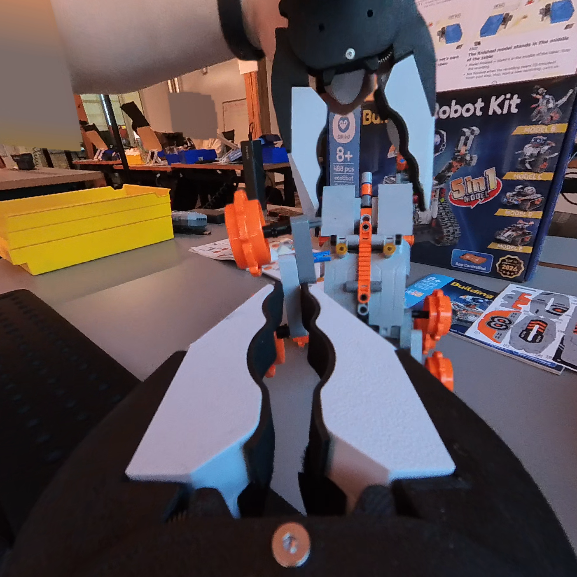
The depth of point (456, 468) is 6.1 cm.
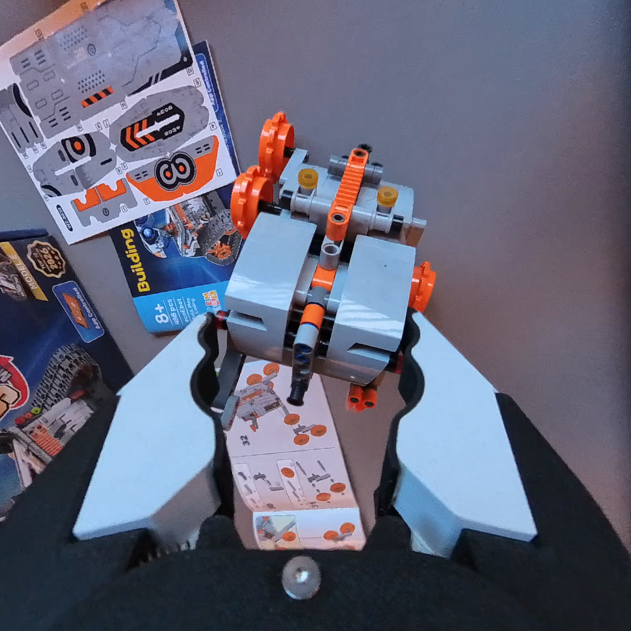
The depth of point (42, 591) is 4.8 cm.
